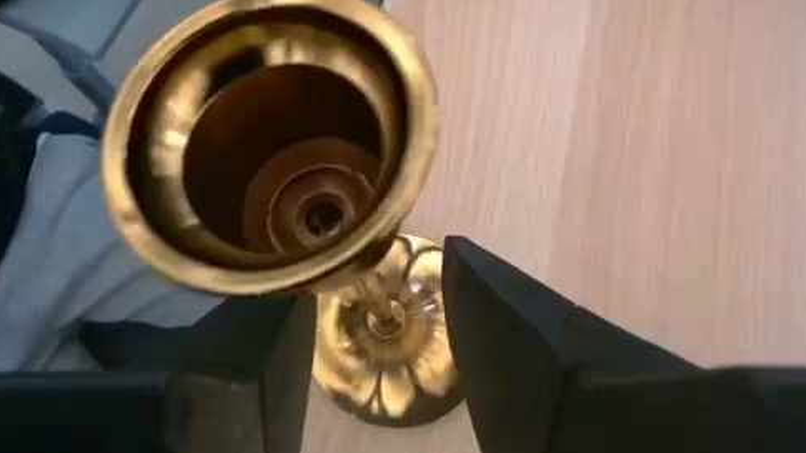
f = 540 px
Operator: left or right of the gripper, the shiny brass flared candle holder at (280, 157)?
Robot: left
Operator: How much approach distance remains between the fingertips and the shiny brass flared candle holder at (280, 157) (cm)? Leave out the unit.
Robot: 0.6
